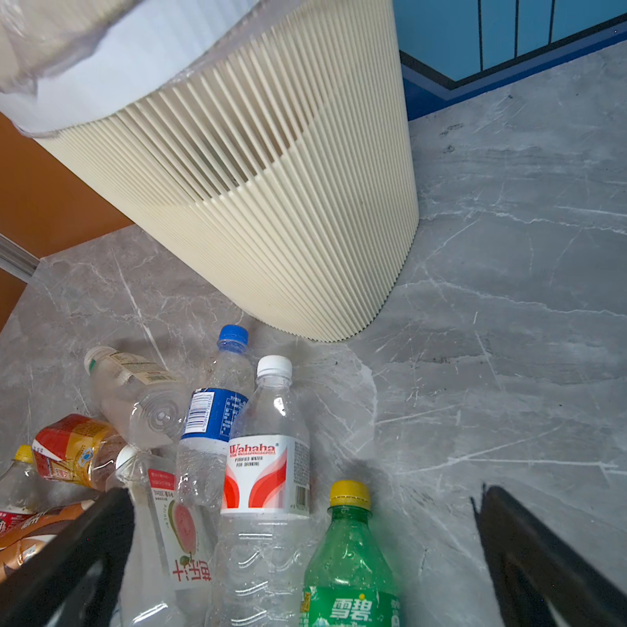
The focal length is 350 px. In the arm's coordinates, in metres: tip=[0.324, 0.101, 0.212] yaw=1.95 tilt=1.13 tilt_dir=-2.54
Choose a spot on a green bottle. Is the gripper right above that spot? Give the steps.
Green bottle: at (350, 576)
Where the gripper would land: (424, 543)
Offset right in the image ≈ -0.041 m
Offset up in the image ≈ -0.017 m
Image right, in the arm's axes = (cos(yaw), sin(yaw)) = (cos(1.95), sin(1.95)) = (-0.370, 0.929)
Image up, in the arm's axes = (-sin(yaw), cos(yaw)) = (-0.929, -0.370)
Move = offset right * image right + offset up * image up = -0.041 * (-0.370, 0.929) + (-0.017) * (-0.929, -0.370) = (0.031, -0.032) m
New position = tip + move = (0.324, 0.101) + (0.031, -0.032) = (0.355, 0.069) m
Length of the move = sqrt(0.031^2 + (-0.032)^2) = 0.045 m
Lined up (within 0.02 m)? 0.045 >= 0.02, so no
